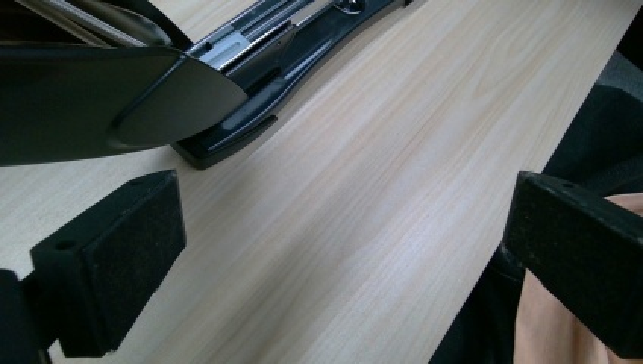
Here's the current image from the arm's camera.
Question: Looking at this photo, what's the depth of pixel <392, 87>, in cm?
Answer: 20.8 centimetres.

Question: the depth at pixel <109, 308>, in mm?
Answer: 62 millimetres.

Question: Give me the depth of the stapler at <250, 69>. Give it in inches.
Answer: 6.1 inches.

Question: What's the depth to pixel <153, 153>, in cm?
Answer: 16.7 centimetres.

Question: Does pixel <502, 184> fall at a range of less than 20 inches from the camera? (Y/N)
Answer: Y.

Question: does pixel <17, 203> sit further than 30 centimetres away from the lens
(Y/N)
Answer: N.

